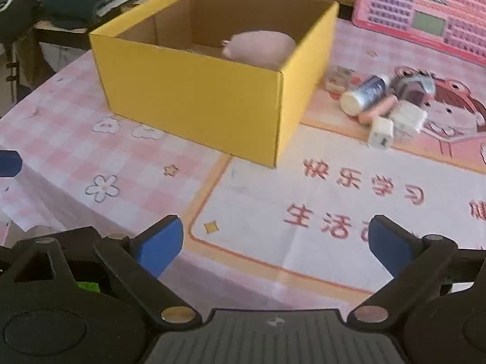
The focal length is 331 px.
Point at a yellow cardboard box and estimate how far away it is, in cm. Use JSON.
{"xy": [206, 86], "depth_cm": 30.2}
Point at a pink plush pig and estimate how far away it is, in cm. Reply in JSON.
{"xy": [261, 47], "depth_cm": 40.1}
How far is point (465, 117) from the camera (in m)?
0.435
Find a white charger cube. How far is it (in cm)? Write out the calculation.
Location: (381, 130)
Edges: (378, 147), (385, 117)
Apparent size = sqrt((385 - 378)**2 + (147 - 117)**2) = 31 px
Real size ~ 3.6 cm
Depth = focal length * real size / apparent size = 331 * 3.6 / 31 = 38.4 cm
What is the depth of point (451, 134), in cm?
40.3
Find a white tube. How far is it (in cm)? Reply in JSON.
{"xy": [366, 92], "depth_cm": 40.5}
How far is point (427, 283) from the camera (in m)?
0.067
